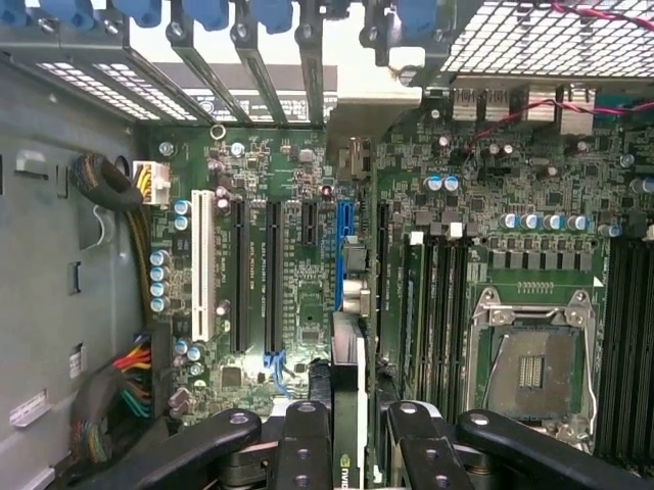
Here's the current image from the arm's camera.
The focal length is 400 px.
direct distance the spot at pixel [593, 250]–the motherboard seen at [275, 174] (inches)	7.7
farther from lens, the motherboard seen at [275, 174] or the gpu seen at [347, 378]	motherboard
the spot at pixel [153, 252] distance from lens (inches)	9.3
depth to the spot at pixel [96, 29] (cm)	12.4
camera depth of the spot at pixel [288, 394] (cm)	24.3
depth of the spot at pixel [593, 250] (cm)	23.9
